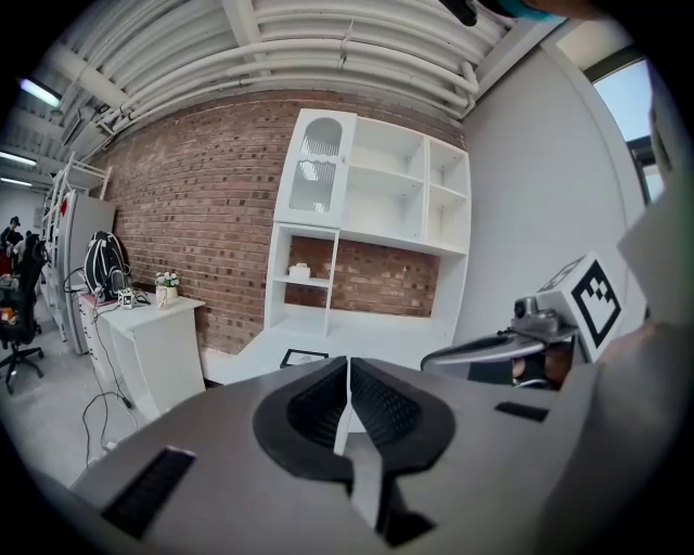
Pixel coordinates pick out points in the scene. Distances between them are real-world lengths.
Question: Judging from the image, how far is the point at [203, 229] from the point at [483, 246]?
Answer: 1974 millimetres

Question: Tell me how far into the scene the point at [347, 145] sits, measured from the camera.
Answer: 675 millimetres

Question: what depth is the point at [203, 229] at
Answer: 925 millimetres

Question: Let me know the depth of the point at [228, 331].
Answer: 996 millimetres

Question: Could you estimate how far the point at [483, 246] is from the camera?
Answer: 937 millimetres

